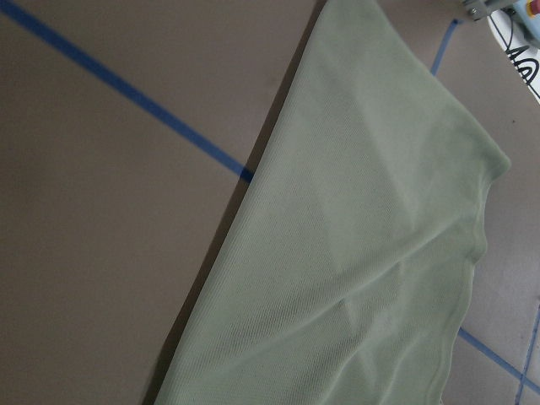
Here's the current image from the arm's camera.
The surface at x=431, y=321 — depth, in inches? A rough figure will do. I'd estimate 18 inches.
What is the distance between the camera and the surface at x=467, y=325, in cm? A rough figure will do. Somewhere near 50 centimetres.
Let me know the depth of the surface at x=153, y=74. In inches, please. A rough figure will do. About 11 inches from the camera.
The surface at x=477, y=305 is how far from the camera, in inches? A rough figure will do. Around 20 inches.
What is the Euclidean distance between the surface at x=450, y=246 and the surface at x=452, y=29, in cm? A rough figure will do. approx 28 centimetres
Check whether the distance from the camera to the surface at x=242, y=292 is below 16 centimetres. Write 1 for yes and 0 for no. 0
